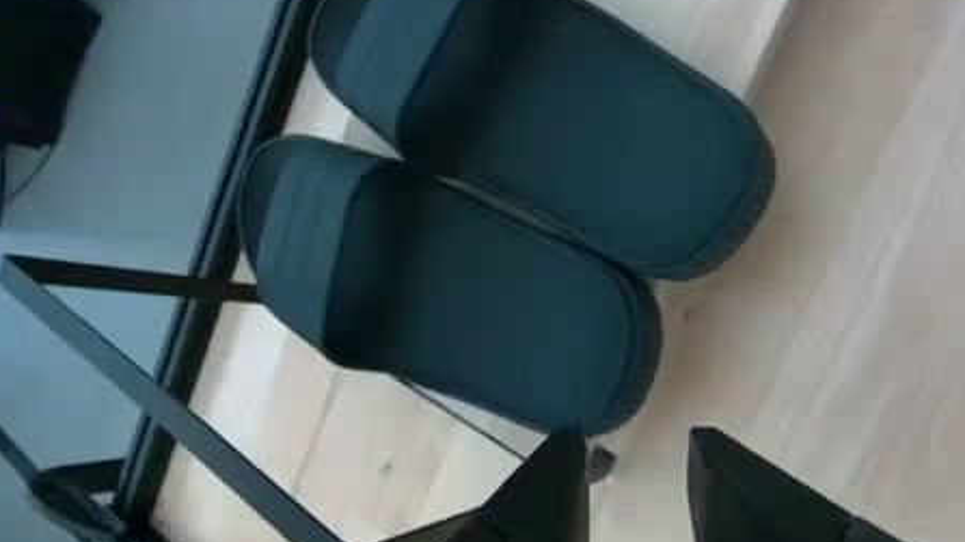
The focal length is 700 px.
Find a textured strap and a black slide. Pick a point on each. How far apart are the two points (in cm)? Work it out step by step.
Textured strap: at (305, 217), depth ≈ 29.9 cm
Black slide: at (521, 96), depth ≈ 28.7 cm
Offset across the image ≈ 10.5 cm
Depth offset = 29.9 - 28.7 = 1.2 cm
Distance = √(offset across the image² + depth offset²) = √(10.5² + 1.2²) = 10.6 cm
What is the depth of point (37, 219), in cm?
214.7
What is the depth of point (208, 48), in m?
1.796
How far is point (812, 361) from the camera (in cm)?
30.4
